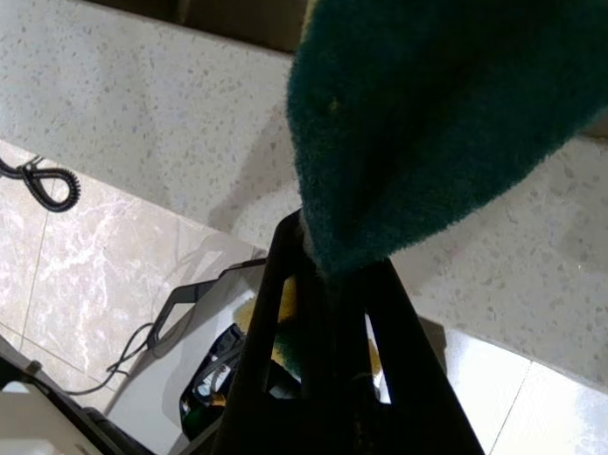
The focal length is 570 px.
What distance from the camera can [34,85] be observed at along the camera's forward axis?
0.351 m

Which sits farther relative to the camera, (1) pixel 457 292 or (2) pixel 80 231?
(2) pixel 80 231

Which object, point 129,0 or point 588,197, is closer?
point 588,197

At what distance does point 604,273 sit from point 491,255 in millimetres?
47

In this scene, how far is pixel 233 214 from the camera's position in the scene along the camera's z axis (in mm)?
309

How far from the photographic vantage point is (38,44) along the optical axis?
347mm

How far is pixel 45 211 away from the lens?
1.481m

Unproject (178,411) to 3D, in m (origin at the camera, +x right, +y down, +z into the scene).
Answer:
(-0.245, 0.359, 1.061)

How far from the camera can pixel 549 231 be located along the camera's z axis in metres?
0.258

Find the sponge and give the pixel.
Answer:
[443, 86]

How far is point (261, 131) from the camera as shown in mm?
299

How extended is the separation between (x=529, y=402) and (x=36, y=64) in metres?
1.058

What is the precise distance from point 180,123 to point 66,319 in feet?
4.401

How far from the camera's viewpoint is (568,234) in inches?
10.05

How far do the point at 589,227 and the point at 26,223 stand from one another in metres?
1.536

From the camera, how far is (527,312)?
0.860 ft

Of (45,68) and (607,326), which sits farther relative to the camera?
(45,68)

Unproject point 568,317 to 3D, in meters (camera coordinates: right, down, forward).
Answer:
(0.118, 0.041, 0.257)
